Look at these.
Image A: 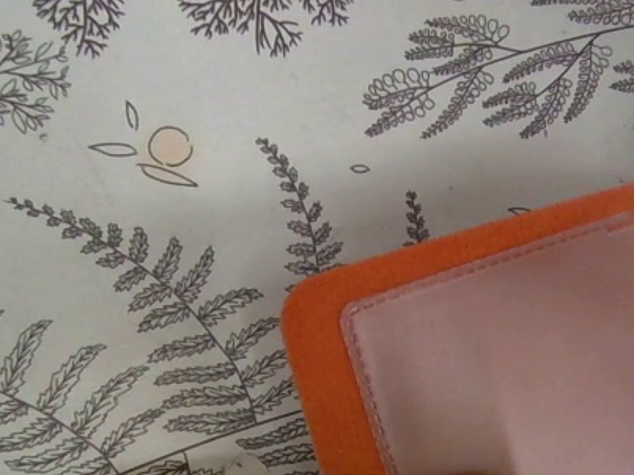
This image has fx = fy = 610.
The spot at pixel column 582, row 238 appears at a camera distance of 102 mm.
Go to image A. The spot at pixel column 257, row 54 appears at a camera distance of 114 mm.
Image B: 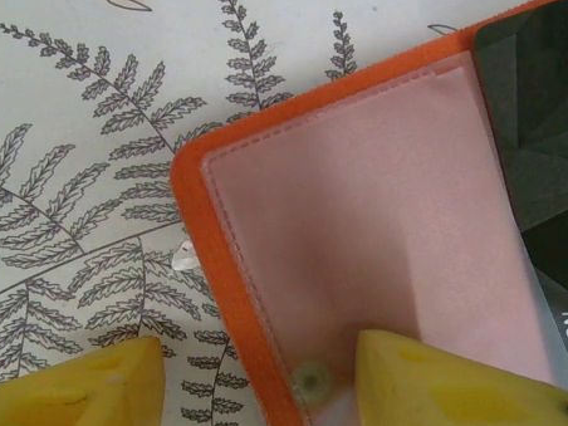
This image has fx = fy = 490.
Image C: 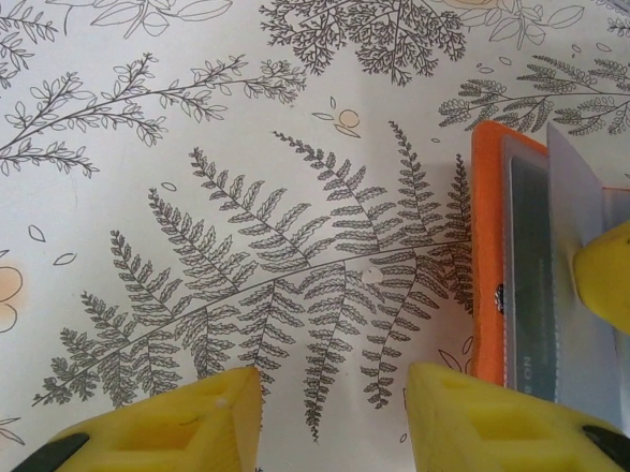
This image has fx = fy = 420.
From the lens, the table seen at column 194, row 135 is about 146 mm away.
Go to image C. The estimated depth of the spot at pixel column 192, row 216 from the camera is 140 mm.
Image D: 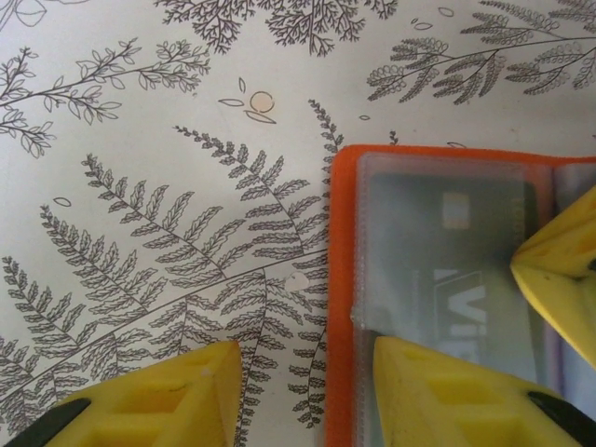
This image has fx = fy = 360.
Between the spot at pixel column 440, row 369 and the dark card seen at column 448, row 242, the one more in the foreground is the spot at pixel column 440, row 369.
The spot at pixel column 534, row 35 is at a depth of 126 mm.
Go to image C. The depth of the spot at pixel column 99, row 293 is 132 mm.
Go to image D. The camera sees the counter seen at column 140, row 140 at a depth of 112 mm.
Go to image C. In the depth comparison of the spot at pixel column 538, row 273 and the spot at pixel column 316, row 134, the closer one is the spot at pixel column 538, row 273.
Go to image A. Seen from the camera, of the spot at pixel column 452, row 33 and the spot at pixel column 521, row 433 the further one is the spot at pixel column 452, row 33.
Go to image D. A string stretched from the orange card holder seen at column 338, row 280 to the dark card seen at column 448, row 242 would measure 35 mm.
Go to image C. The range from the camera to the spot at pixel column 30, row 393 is 125 mm.
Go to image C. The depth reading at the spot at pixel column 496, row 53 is 167 mm.
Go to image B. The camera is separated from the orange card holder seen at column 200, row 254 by 93 mm.
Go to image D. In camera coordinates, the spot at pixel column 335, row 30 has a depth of 121 mm.
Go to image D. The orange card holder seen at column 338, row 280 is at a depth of 108 mm.
